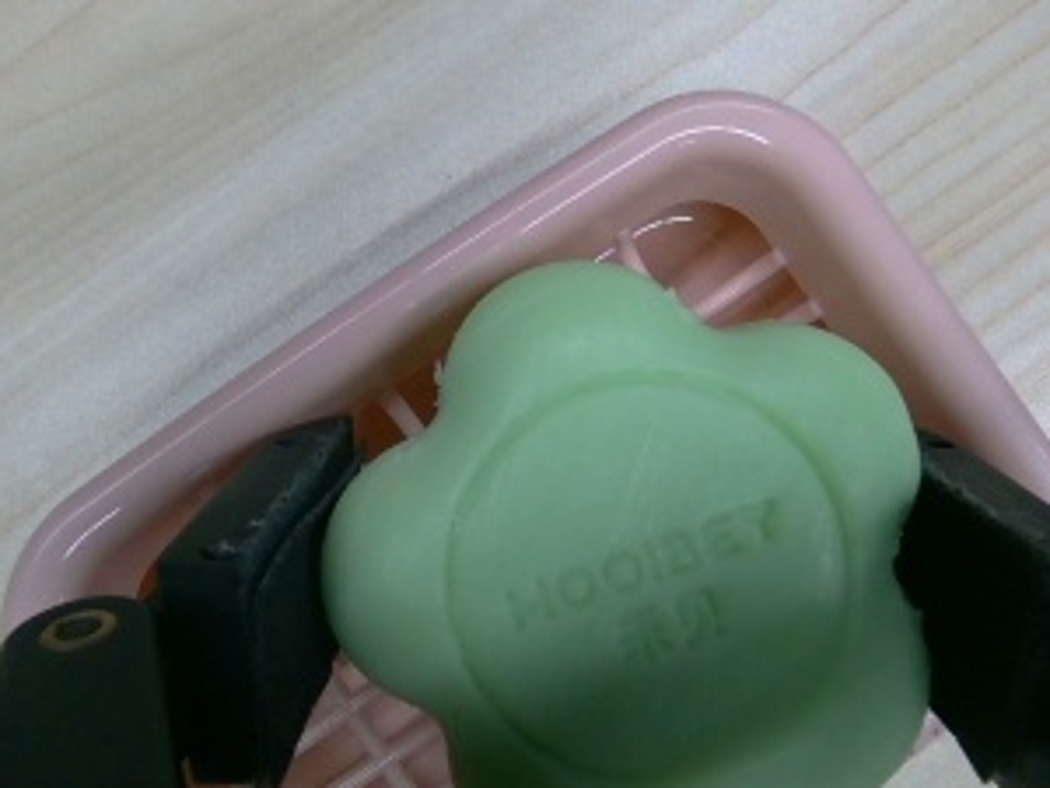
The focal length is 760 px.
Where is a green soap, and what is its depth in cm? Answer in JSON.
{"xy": [610, 586], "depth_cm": 7.1}
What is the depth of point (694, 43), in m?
0.127
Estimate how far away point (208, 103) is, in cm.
12.5
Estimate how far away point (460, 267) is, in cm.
9.9
